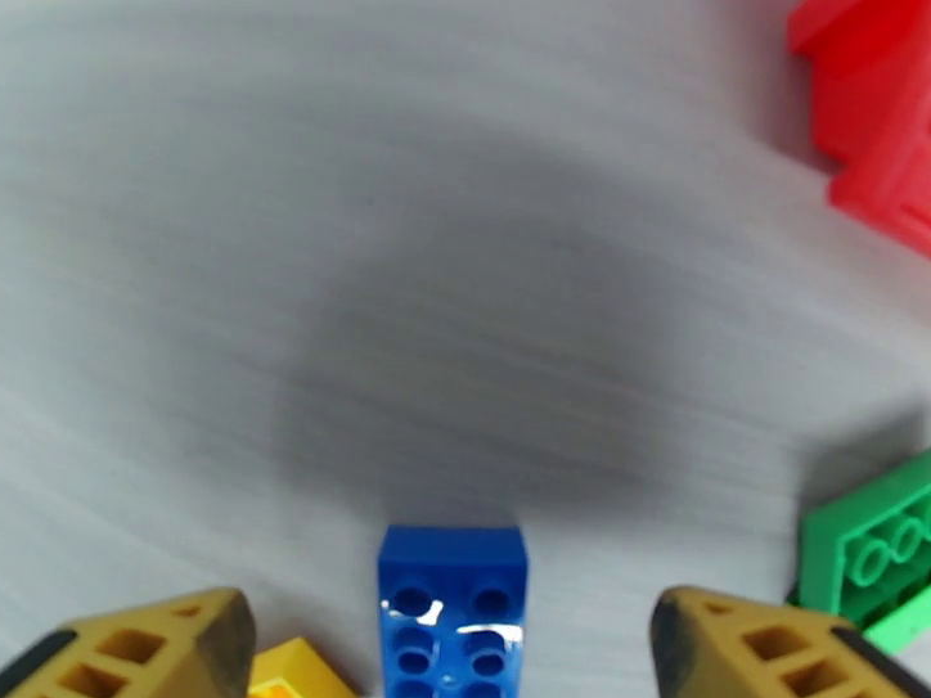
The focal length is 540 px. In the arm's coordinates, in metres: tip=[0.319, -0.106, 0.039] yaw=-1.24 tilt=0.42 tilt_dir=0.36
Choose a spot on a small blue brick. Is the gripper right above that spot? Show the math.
Small blue brick: at (450, 582)
Where the gripper would land: (452, 599)
Gap right in the picture ≈ -0.001 m
Gap up in the picture ≈ 0.003 m
Picture right, in the arm's axes = (cos(yaw), sin(yaw)) = (cos(-1.24), sin(-1.24)) = (0.325, -0.946)
Picture up, in the arm's axes = (-sin(yaw), cos(yaw)) = (0.946, 0.325)
Move = gap right * picture right + gap up * picture up = -0.001 * (0.325, -0.946) + 0.003 * (0.946, 0.325) = (0.003, 0.002) m
New position = tip + move = (0.319, -0.106) + (0.003, 0.002) = (0.322, -0.104) m
Distance to move = sqrt(0.003^2 + 0.002^2) = 0.004 m
Lined up (within 0.02 m)? 0.004 < 0.02, so yes
